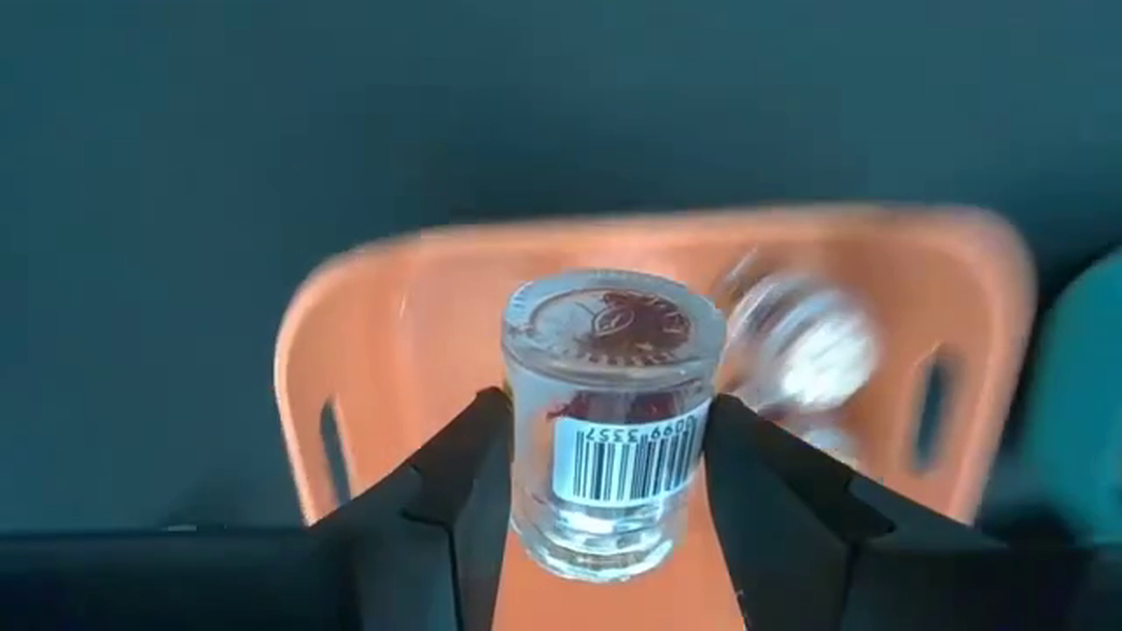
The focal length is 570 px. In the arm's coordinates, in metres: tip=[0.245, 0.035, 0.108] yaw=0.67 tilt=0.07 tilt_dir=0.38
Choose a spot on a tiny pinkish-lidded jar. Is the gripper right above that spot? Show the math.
Tiny pinkish-lidded jar: at (610, 437)
Going straight down, the gripper lands at: (618, 413)
Offset right in the image ≈ -0.005 m
Offset up in the image ≈ 0.009 m (measured parallel to the ground, though from here the point appears below the landing spot)
Image right, in the arm's axes = (cos(yaw), sin(yaw)) = (cos(0.67), sin(0.67)) = (0.784, 0.621)
Image up, in the arm's axes = (-sin(yaw), cos(yaw)) = (-0.621, 0.784)
Move = offset right * image right + offset up * image up = -0.005 * (0.784, 0.621) + 0.009 * (-0.621, 0.784) = (-0.010, 0.004) m
Target = tip + move = (0.245, 0.035) + (-0.010, 0.004) = (0.235, 0.039) m
Distance to move = sqrt((-0.010)^2 + 0.004^2) = 0.011 m
Lined up (within 0.02 m)? 0.011 < 0.02, so yes
